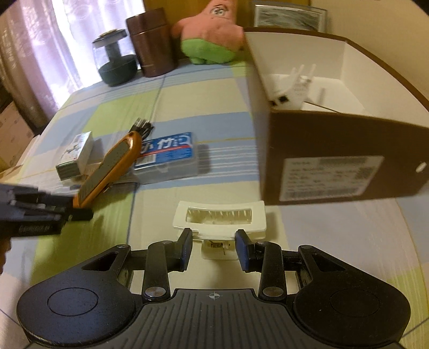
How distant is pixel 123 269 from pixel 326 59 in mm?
516

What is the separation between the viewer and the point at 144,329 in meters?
0.04

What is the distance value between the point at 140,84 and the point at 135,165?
0.35m

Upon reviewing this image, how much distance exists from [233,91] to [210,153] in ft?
0.59

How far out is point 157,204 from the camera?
23.8cm

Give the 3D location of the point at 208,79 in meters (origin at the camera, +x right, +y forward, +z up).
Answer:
(-0.013, 0.422, 0.248)

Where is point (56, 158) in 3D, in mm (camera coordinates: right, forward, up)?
(-336, 332, 60)

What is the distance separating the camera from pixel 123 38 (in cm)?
39.9

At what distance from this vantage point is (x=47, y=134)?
16.17 inches

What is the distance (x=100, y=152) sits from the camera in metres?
0.32

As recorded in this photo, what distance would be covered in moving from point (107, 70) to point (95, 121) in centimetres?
19.6

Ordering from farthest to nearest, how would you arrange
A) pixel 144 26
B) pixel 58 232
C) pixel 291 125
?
pixel 144 26 → pixel 58 232 → pixel 291 125

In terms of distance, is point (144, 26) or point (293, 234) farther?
point (144, 26)

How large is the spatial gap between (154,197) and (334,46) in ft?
1.58

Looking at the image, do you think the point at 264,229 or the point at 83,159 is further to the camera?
the point at 83,159

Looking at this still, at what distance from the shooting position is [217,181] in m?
0.24

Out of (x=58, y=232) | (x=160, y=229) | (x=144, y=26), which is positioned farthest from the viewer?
(x=144, y=26)

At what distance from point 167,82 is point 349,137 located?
1.463ft

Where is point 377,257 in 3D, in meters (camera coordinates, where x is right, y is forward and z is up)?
(0.178, 0.155, -0.078)

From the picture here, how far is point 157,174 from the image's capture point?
246 mm

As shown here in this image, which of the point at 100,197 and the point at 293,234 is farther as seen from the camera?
the point at 100,197

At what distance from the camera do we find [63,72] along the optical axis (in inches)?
43.86

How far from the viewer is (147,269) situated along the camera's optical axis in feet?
0.23
